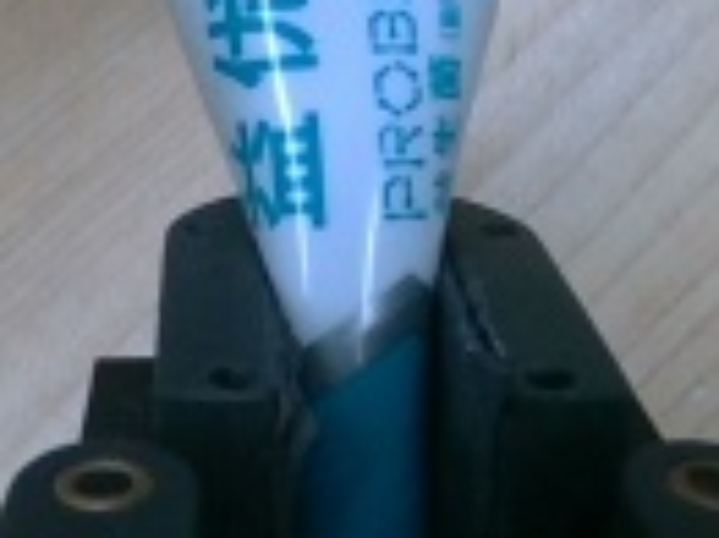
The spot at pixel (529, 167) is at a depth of 19 centimeters.
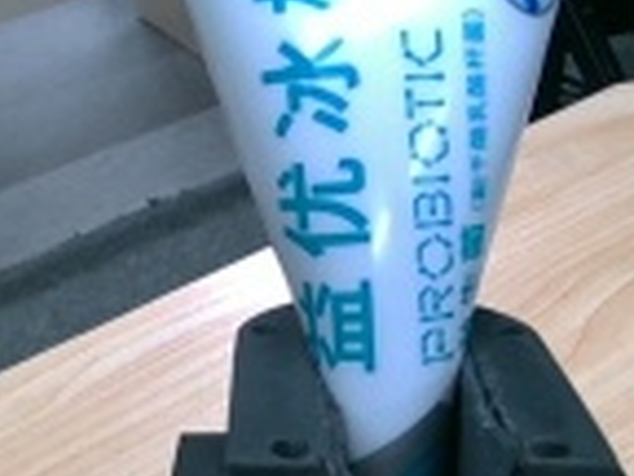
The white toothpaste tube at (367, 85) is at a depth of 8 centimeters.
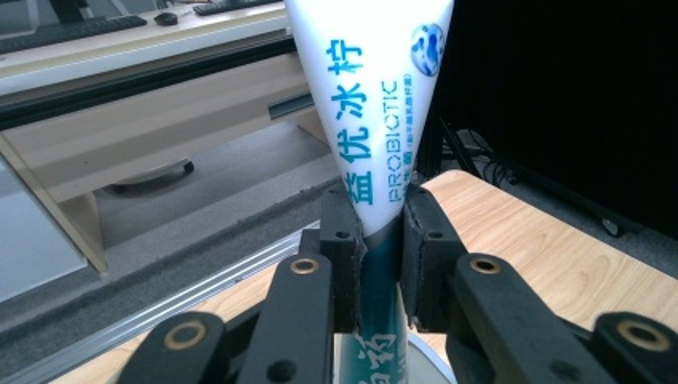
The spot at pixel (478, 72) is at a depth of 137 centimeters.
